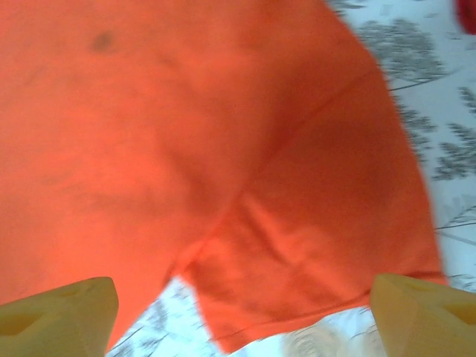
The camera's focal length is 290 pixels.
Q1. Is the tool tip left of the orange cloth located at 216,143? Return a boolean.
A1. false

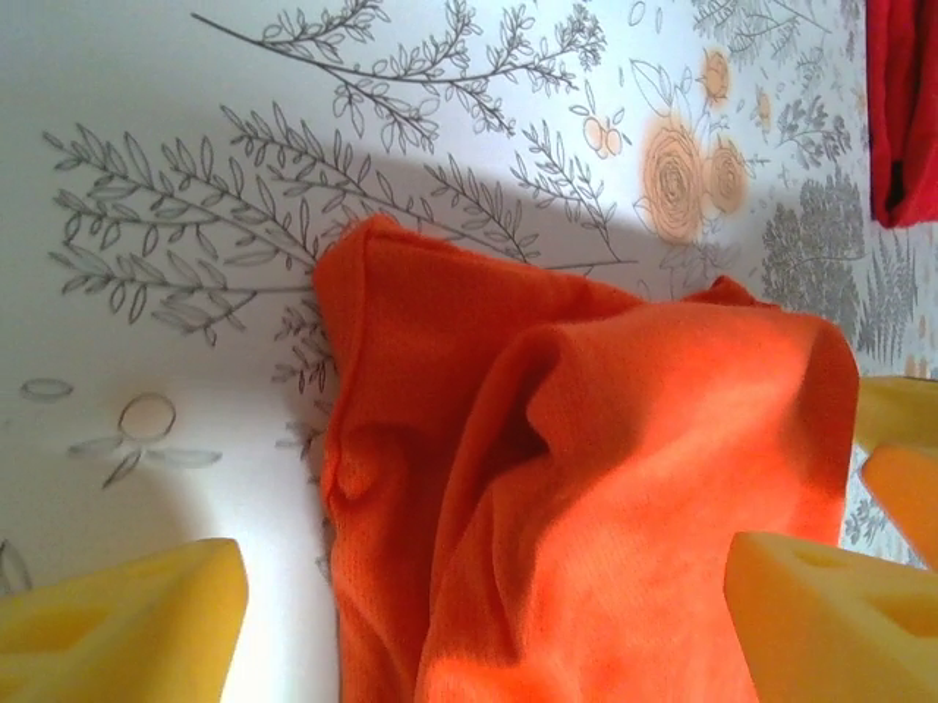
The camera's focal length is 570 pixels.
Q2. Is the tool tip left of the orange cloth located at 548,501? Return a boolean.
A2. true

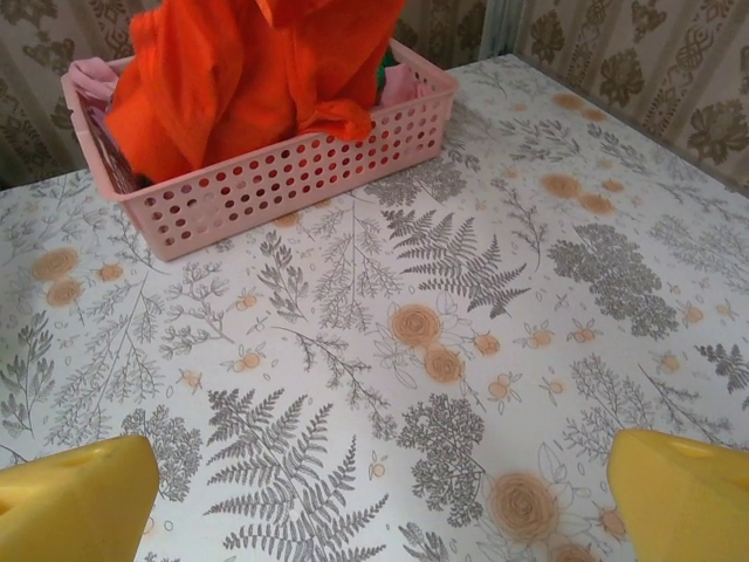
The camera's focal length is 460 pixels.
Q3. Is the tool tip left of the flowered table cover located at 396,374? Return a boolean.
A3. true

